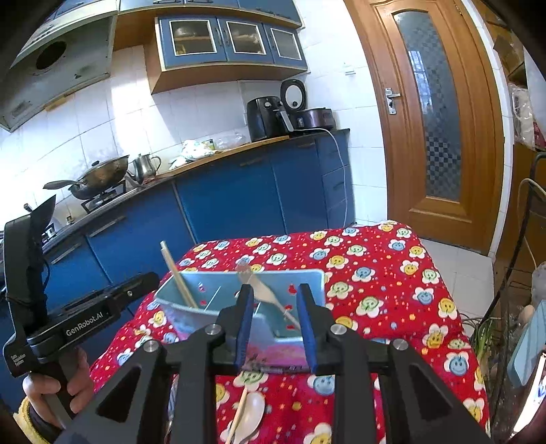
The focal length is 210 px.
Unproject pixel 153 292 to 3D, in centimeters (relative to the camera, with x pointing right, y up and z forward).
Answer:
(-26.5, -12.2, 39.7)

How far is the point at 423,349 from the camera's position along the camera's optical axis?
7.15 inches

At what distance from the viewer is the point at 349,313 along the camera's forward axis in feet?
0.857

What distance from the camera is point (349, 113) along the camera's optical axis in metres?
1.232

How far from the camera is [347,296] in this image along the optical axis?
0.946ft

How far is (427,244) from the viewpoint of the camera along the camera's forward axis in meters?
1.175

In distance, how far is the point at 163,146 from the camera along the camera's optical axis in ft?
3.346

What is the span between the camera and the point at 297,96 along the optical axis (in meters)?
1.328

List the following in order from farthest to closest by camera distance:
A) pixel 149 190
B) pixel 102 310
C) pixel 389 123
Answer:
pixel 389 123 > pixel 149 190 > pixel 102 310

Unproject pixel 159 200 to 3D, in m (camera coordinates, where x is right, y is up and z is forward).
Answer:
(-0.404, 0.130, 0.654)

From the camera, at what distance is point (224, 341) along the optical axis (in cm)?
7.5

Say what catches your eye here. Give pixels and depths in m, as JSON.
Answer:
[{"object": "metal fork", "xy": [264, 290], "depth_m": 0.213}, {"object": "white spoon", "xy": [254, 410], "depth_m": 0.160}, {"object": "light-blue utensil holder", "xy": [212, 282], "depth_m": 0.250}, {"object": "wooden chopstick", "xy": [176, 273], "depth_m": 0.252}]

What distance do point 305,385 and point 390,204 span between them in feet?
4.747

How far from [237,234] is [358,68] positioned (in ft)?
4.391

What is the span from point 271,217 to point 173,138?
0.764 metres

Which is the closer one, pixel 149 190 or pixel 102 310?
pixel 102 310

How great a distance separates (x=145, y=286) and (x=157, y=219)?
0.595 metres

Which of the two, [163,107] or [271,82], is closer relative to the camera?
[163,107]
